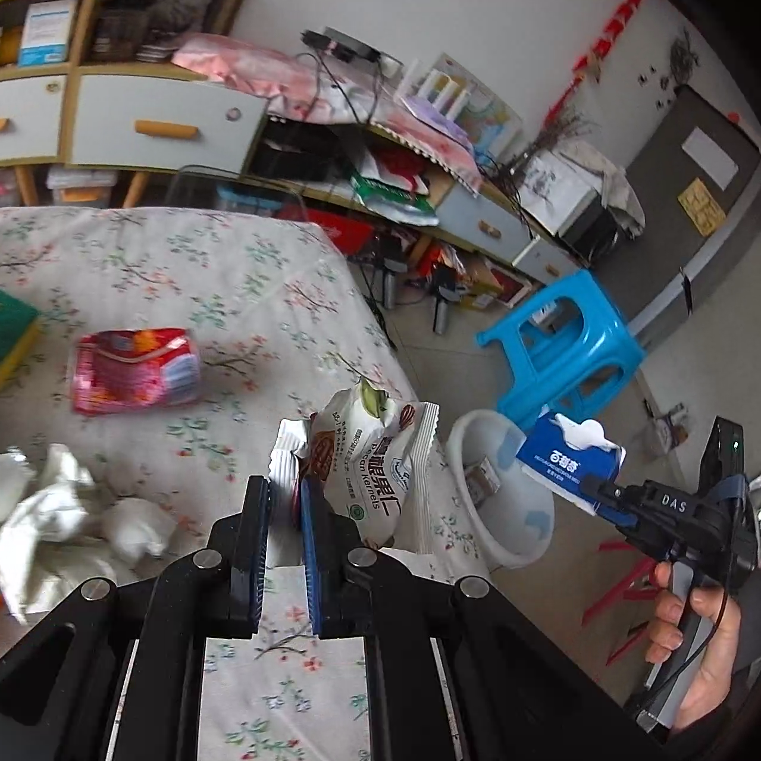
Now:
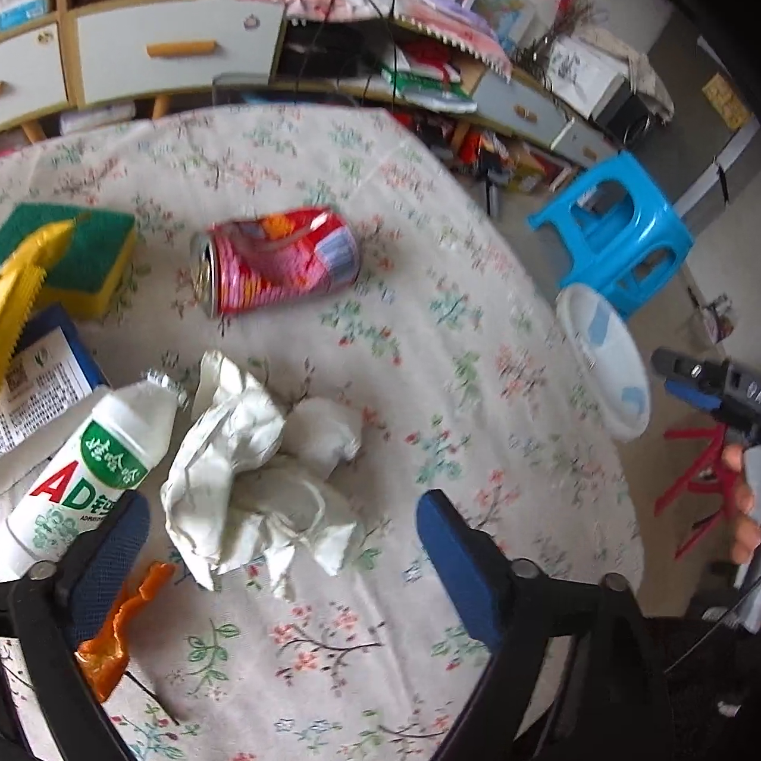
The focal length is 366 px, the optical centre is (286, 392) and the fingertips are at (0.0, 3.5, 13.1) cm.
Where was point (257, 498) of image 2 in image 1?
[64, 565]
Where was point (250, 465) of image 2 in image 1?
[52, 538]
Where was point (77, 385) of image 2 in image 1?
out of view
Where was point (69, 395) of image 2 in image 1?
out of view
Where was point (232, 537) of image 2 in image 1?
[36, 587]
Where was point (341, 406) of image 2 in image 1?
[160, 509]
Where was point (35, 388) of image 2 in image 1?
out of view
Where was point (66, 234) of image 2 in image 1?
out of view
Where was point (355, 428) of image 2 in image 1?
[164, 530]
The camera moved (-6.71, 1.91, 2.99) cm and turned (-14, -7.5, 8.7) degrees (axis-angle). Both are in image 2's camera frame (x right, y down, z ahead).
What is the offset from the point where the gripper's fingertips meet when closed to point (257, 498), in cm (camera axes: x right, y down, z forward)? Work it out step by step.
Same point in image 1: (64, 565)
Lens distortion: too large to triangulate
Depth ≈ 14.7 cm
Right of the camera = (x − centre x) × depth ÷ focal length = (257 − 286) × 14.7 ÷ 366 = -1.2 cm
Down from the camera = (y − centre y) × depth ÷ focal length = (498 − 392) × 14.7 ÷ 366 = 4.3 cm
Offset = (right, down, depth) − fingertips = (-1.2, 4.3, 14.7) − (0.0, 3.5, 13.1) = (-1.2, 0.8, 1.6) cm
Between the fingers? maybe
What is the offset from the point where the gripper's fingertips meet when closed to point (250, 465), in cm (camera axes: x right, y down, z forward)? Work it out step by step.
Same point in image 1: (52, 538)
Lens distortion: too large to triangulate
Depth ≈ 14.2 cm
Right of the camera = (x − centre x) × depth ÷ focal length = (250 − 286) × 14.2 ÷ 366 = -1.4 cm
Down from the camera = (y − centre y) × depth ÷ focal length = (465 − 392) × 14.2 ÷ 366 = 2.8 cm
Offset = (right, down, depth) − fingertips = (-1.4, 2.8, 14.2) − (0.0, 3.5, 13.1) = (-1.4, -0.7, 1.1) cm
Between the fingers? maybe
